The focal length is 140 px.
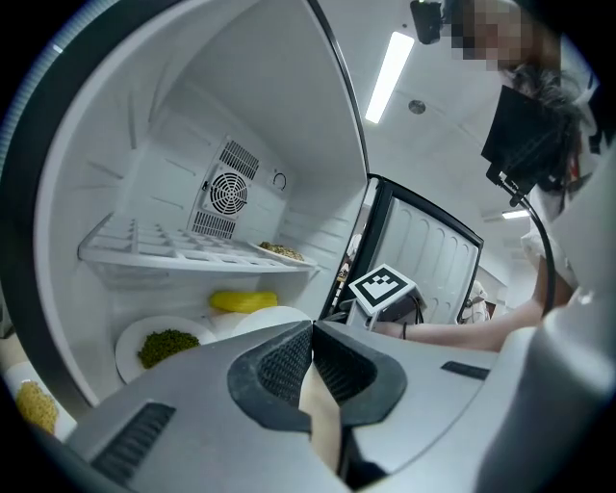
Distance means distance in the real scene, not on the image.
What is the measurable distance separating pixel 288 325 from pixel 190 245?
137 mm

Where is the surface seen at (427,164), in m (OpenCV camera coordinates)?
(2.361, -1.662, 2.186)

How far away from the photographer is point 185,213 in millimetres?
201

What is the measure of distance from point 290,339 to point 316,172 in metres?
0.37

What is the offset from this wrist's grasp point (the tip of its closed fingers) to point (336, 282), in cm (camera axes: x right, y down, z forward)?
(5.5, 2.8, 21.8)

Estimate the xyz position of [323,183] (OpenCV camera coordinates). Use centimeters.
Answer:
(3.8, -16.8, 36.1)

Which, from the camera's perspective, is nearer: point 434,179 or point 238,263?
point 238,263

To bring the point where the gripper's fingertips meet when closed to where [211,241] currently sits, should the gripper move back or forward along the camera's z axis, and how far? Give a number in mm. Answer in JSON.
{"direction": "forward", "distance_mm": 92}

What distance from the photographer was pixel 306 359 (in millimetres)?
92

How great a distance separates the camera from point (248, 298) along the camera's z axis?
0.32 metres

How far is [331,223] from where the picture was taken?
0.34m

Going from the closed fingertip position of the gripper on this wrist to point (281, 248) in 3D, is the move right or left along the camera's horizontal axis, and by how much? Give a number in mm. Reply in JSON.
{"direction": "left", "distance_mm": 61}

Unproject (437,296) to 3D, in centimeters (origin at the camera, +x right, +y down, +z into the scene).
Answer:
(34.9, 13.3, 30.9)

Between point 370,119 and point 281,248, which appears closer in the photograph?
point 281,248

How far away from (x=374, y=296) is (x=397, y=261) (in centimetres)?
20.2

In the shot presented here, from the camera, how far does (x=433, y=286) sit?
12.22 inches

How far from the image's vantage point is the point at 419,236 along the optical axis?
1.022 ft

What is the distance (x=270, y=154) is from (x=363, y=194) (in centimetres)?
23.8

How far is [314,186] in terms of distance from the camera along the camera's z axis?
1.217ft

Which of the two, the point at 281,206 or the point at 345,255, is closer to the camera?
the point at 345,255

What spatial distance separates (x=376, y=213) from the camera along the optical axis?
1.008 feet

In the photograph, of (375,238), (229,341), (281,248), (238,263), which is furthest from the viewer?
(375,238)

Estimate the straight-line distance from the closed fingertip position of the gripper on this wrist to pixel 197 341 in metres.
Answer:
0.21

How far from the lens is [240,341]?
0.07m

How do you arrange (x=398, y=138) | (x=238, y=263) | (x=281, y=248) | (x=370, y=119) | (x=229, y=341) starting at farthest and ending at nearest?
1. (x=398, y=138)
2. (x=370, y=119)
3. (x=281, y=248)
4. (x=238, y=263)
5. (x=229, y=341)

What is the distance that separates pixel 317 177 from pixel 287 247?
20.4 cm

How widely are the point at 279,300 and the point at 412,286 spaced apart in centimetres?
32.0
